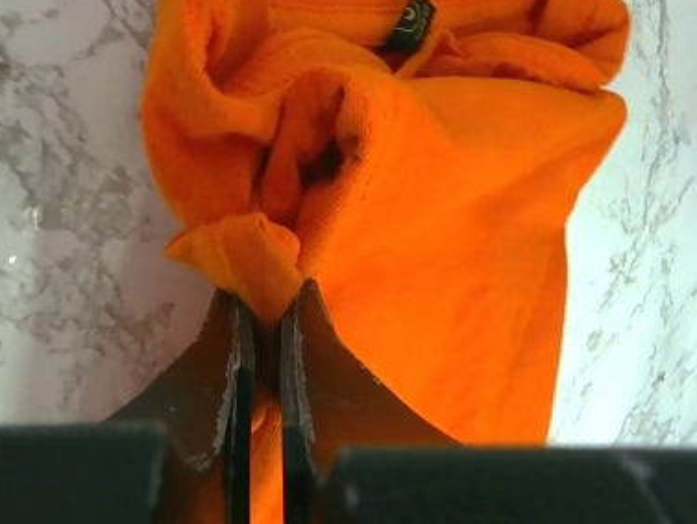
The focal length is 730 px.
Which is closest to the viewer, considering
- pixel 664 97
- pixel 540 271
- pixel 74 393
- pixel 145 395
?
pixel 145 395

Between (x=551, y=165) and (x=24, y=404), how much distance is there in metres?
0.17

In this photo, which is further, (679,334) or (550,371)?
(679,334)

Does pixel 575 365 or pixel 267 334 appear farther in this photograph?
pixel 575 365

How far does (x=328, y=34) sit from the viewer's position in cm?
16.9

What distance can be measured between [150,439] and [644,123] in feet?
1.06

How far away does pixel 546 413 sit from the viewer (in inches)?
11.07

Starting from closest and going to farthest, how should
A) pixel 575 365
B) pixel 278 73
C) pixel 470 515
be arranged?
pixel 470 515 < pixel 278 73 < pixel 575 365

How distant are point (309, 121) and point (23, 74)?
0.206 ft

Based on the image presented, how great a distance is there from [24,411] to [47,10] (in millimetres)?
100

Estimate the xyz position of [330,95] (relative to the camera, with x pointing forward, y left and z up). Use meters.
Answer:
(0.147, 0.004, 0.034)

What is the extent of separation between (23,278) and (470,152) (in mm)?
116

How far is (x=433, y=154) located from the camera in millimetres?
178

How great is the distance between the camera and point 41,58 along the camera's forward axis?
0.15 m

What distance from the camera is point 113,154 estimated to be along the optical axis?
0.17 m

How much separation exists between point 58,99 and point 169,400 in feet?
0.32

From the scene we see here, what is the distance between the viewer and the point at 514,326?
0.26 metres

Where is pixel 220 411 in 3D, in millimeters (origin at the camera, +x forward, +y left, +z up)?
(80, 14, -16)

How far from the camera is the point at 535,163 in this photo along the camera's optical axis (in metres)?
0.22

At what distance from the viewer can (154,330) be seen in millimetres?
197

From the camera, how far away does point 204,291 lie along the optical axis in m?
0.20

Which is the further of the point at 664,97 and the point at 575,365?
the point at 575,365

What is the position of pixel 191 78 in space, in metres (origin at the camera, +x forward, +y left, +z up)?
(0.137, 0.031, 0.036)
